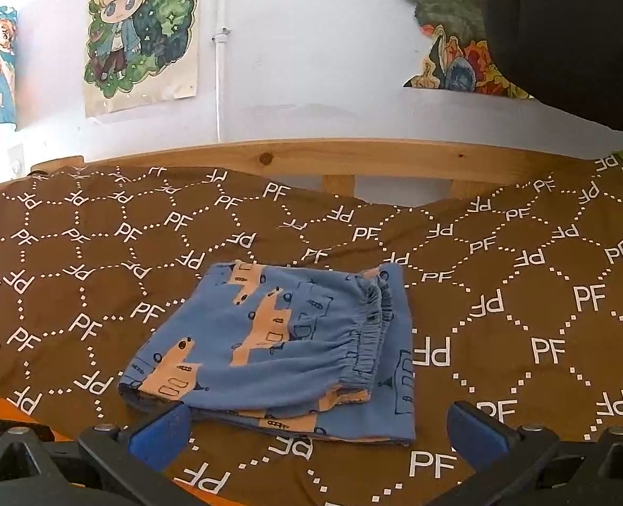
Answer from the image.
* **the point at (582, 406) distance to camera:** 23 cm
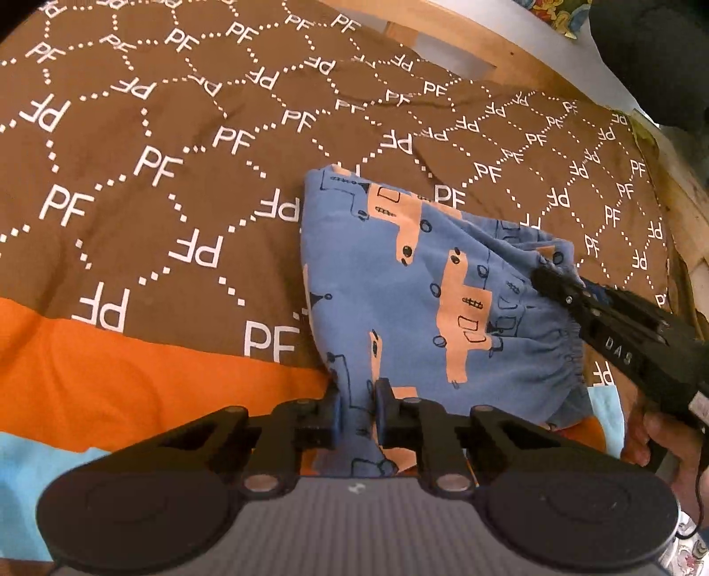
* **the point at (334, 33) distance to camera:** 30 cm
